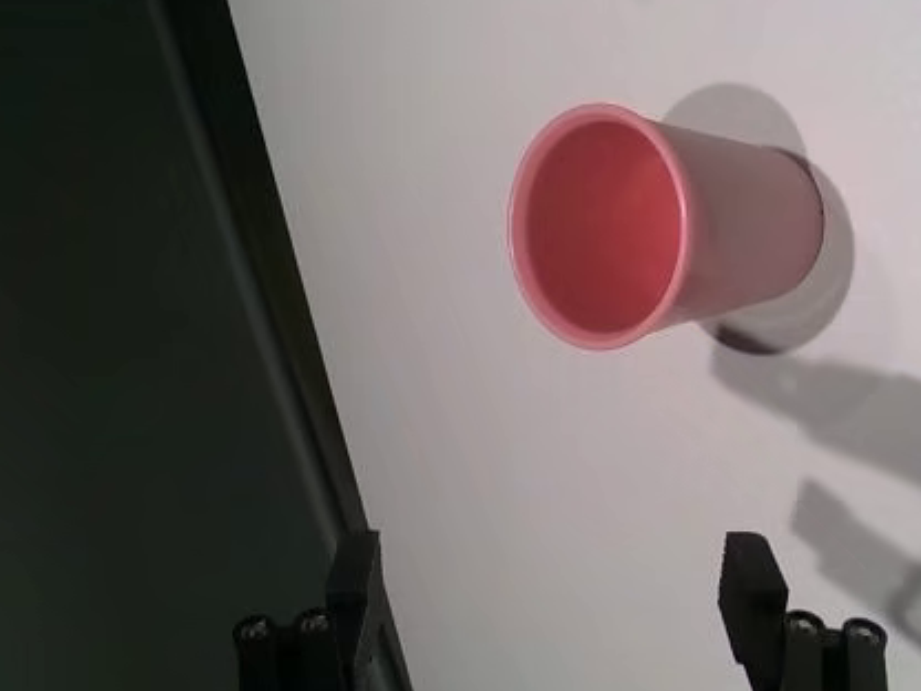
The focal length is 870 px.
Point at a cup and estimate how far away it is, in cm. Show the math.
Position in the image: (649, 224)
Edges: (511, 202), (799, 281)
Apparent size = √((799 - 511)² + (281 - 202)²) = 299 px
Real size ≈ 9.4 cm
Distance = focal length × real size / apparent size = 870 × 9.4 / 299 = 27.4 cm
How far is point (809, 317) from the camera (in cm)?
28.1
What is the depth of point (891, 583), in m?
0.266
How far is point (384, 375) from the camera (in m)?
0.473
